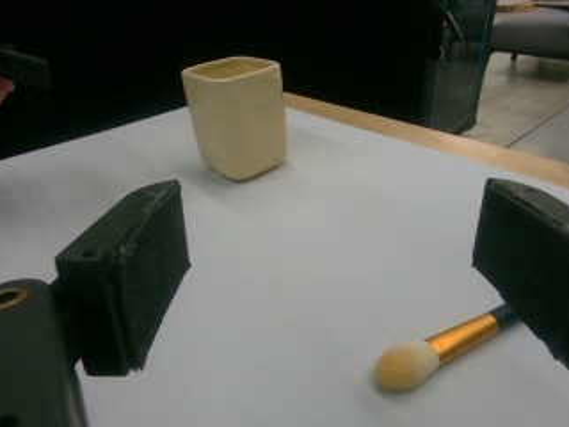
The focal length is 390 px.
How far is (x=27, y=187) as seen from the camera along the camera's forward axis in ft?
1.515

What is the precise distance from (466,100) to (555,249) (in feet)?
7.864

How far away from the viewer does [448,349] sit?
21.0cm

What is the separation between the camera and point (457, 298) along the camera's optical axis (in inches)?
9.99

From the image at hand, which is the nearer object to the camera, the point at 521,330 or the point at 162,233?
the point at 162,233

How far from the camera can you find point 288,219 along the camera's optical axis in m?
0.356

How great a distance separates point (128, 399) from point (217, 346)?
55 mm

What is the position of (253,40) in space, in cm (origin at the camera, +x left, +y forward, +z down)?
(9.8, 122.9, -55.1)

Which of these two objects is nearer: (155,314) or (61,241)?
(155,314)

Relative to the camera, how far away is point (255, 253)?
318 millimetres

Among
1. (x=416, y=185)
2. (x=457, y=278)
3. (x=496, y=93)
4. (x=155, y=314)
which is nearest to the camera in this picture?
(x=155, y=314)

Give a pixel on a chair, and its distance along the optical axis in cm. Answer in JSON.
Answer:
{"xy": [568, 27], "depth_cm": 263.7}

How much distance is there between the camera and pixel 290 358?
0.751 ft

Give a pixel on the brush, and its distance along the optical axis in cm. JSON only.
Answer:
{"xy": [441, 347], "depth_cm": 21.1}

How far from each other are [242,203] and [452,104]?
1.928 meters

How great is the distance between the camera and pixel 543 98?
2.634 metres

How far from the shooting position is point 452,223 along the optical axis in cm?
32.5

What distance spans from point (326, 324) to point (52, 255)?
250mm

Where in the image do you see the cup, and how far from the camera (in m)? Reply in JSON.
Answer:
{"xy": [237, 114], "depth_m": 0.378}

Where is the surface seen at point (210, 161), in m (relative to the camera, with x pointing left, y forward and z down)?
(0.081, 0.429, -0.058)
